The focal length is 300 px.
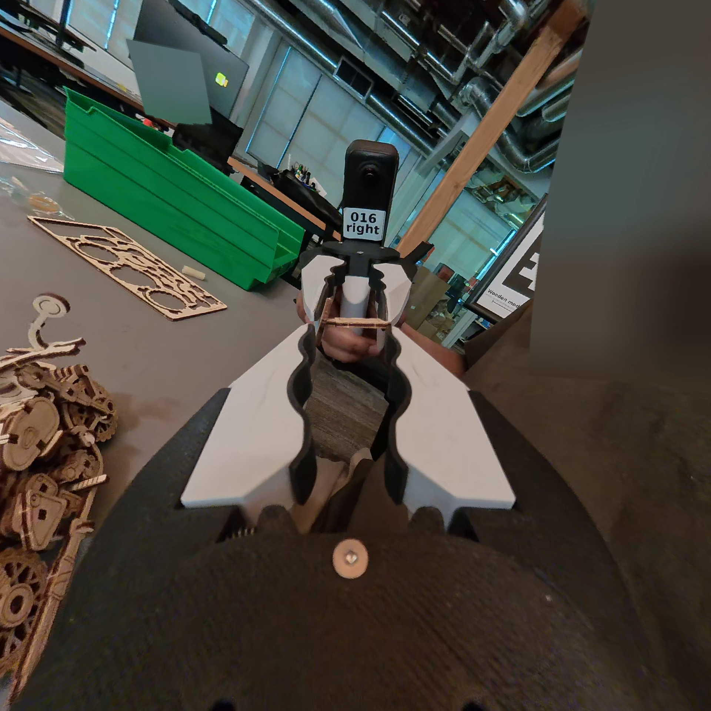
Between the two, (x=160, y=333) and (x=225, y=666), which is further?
(x=160, y=333)

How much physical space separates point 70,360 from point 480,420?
0.792 ft

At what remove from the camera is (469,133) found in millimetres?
3561

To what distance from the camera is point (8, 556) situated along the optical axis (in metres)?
0.095

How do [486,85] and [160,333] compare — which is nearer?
[160,333]

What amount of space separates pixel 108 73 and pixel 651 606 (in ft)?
21.928

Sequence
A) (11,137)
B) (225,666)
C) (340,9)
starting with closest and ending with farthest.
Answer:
(225,666), (11,137), (340,9)

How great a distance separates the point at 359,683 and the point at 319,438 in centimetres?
148.5

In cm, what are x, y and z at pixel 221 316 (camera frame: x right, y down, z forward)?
(-15.3, -4.4, 34.2)

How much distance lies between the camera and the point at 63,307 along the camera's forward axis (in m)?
0.107

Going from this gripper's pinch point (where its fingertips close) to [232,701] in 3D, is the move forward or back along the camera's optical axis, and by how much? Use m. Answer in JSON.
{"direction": "back", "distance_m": 0.116}

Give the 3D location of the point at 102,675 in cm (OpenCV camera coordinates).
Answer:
(-3.3, 4.1, 3.9)

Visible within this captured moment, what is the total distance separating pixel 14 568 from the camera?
9.6 centimetres

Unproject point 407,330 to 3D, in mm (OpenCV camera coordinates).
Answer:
(70, -33, 397)

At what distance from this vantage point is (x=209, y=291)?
0.374m

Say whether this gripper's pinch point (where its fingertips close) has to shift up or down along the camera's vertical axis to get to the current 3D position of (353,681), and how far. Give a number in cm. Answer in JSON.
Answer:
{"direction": "down", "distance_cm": 5.6}

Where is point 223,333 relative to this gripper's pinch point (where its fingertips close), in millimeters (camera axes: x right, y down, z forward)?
(-140, -9, 165)

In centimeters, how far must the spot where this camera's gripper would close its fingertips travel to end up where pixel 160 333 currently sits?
20.0

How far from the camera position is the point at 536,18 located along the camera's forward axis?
2.432 metres

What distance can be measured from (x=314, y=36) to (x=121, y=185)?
668.3 cm

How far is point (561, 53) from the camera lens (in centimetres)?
231.9

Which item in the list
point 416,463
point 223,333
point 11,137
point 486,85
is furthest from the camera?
point 486,85

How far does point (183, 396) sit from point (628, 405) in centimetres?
29.8

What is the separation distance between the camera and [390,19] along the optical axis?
3306mm

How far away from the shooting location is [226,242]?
0.410 m

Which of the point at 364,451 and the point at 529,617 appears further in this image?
the point at 364,451

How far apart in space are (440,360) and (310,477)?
1.113 ft
